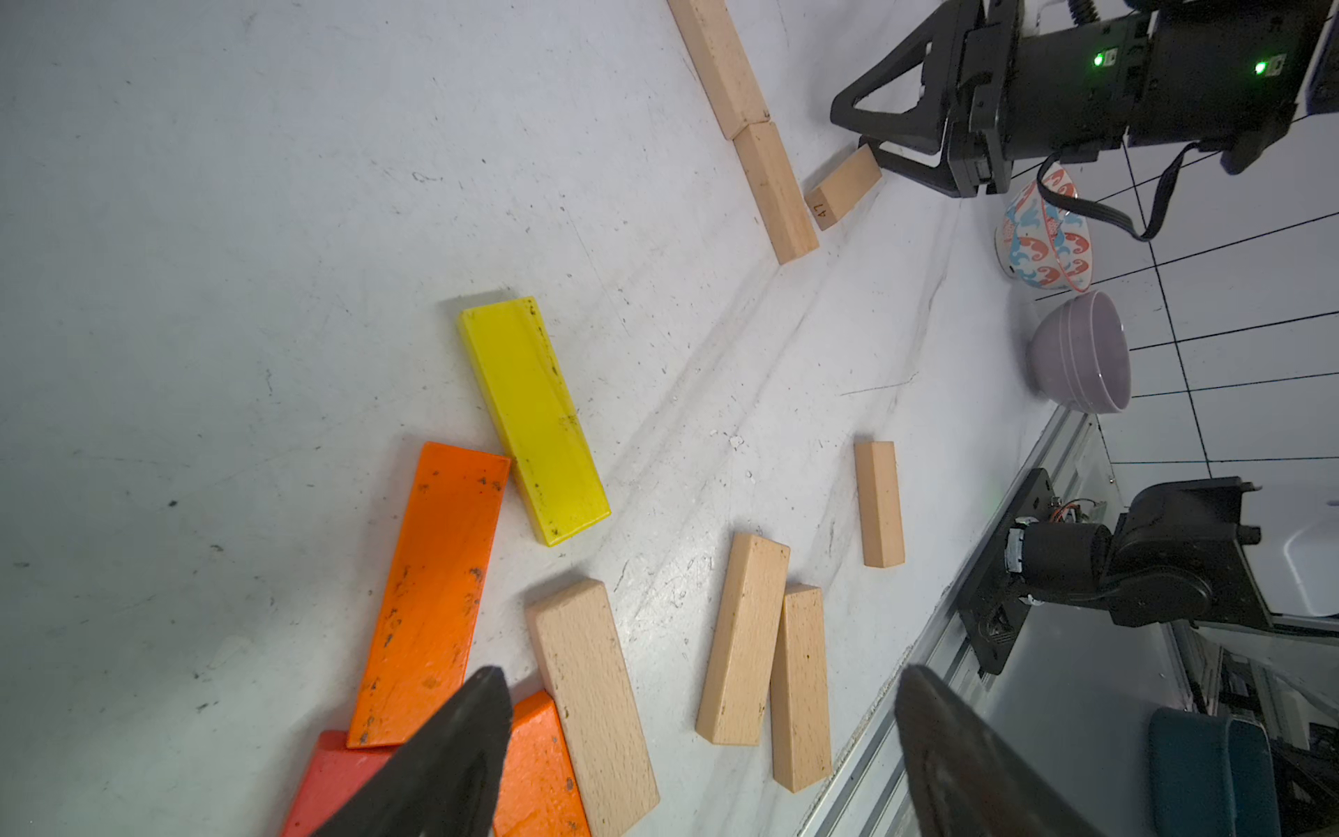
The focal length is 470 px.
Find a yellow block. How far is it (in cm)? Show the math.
Position in the image: (536, 420)
Opposite edges: (493, 303), (576, 533)
Size in the image = √((576 - 493)² + (533 - 303)²) = 245 px
True size ≈ 8.9 cm
Distance from the camera = focal length × true size / size in the image = 470 × 8.9 / 245 = 17.1 cm
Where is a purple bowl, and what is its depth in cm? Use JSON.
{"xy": [1079, 354], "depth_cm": 43.9}
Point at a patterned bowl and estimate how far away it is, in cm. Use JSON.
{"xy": [1044, 232], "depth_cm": 42.8}
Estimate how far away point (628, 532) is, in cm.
21.3
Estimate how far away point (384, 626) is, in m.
0.147
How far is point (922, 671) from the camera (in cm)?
9.0
